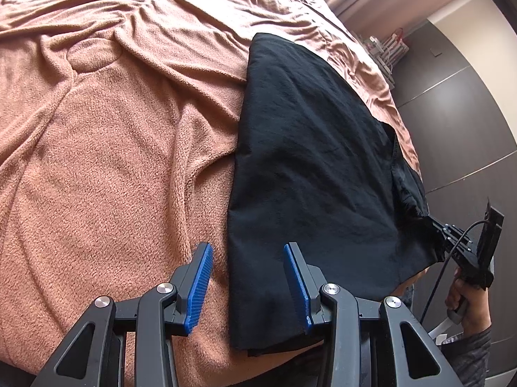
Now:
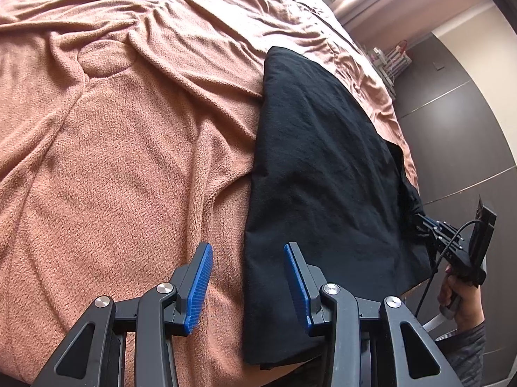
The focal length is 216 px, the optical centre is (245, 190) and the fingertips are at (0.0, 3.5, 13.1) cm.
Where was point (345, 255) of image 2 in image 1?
[341, 237]
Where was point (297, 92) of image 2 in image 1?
[281, 74]
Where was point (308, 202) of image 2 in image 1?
[295, 180]
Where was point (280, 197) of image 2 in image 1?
[265, 174]
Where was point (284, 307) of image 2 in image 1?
[273, 289]
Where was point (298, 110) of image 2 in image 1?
[282, 91]
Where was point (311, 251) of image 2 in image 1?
[301, 232]
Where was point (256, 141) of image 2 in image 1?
[240, 122]
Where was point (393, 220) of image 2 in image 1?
[393, 202]
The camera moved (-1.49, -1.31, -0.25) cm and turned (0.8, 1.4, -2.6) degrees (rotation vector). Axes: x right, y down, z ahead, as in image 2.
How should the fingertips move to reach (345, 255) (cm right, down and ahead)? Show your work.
Same point in image 1: (341, 237)
Lens distortion: too large to triangulate
Depth by eye: about 17.8 cm
Right of the camera: about 9.2 cm
Down from the camera: about 6.0 cm
From the fingertips = (right, down, depth) - fingertips = (9.2, 6.0, 17.8) - (0.0, 3.5, 13.1) = (9.2, 2.5, 4.7) cm
Between the fingers? no
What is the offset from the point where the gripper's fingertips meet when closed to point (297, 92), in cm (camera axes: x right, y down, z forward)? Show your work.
Same point in image 1: (281, 74)
Lens distortion: large, but it mostly cancels out here
Corrected for the turn = (281, 74) rotated by (-0.8, -1.4, 2.6) degrees = (280, 80)
Parallax in x = 280 - 297 = -17 px
Pixels from centre = 280 - 245 = 35 px
Depth = (focal length * move right - pixels from centre * move ahead) / parallax = (216 * (-1.49) - 35 * (-0.25)) / (-17) = (-321.84 - (-8.75)) / (-17) = -313.09 / (-17) = 18.4 cm
Right of the camera: about 4.9 cm
Down from the camera: about -9.2 cm
From the fingertips = (right, down, depth) - fingertips = (4.9, -9.2, 18.4) - (0.0, 3.5, 13.1) = (4.9, -12.7, 5.3) cm
Between the fingers? no
